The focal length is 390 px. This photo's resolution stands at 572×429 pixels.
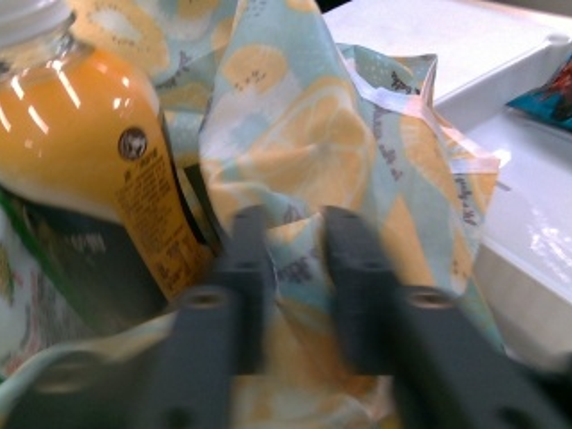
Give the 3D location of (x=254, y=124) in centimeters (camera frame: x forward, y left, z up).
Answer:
(13.2, 1.1, 3.1)

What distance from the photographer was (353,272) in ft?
0.26

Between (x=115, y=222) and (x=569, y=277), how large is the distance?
0.677 ft

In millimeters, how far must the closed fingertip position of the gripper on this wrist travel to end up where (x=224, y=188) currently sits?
24

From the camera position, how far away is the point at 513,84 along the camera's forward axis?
281 millimetres

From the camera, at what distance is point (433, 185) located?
12.4 centimetres

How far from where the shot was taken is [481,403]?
49mm

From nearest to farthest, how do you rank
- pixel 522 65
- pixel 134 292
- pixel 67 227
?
pixel 67 227
pixel 134 292
pixel 522 65

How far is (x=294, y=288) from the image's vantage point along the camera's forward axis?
0.298 ft

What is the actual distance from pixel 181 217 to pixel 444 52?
0.31 meters

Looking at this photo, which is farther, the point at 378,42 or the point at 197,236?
the point at 378,42

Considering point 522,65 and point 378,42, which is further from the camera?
point 378,42

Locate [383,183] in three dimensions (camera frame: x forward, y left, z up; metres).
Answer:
(0.116, -0.028, 0.009)

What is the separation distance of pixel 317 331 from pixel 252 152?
0.06 meters

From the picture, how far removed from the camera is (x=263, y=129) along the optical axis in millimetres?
130

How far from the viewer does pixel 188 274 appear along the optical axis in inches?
6.69

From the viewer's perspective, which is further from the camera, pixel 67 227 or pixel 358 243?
pixel 67 227

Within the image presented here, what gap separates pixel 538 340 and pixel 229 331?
0.519 ft

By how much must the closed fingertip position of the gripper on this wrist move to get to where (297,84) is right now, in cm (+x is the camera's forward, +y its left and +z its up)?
(1.6, -0.3, 4.9)

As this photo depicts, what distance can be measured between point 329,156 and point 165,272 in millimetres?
89

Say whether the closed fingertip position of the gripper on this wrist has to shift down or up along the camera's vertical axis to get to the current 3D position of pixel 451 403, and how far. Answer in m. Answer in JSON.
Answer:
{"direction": "down", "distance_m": 0.018}

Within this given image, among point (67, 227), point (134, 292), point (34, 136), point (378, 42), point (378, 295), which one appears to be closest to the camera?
point (378, 295)

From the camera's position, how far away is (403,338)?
0.07 meters

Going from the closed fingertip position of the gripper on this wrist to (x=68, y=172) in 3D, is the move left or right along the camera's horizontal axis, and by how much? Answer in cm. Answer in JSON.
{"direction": "left", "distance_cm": 6.7}

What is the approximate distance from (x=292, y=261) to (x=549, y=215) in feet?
0.63

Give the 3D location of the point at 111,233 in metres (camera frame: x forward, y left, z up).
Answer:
(0.136, 0.063, -0.007)

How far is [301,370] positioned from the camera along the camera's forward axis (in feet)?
0.30
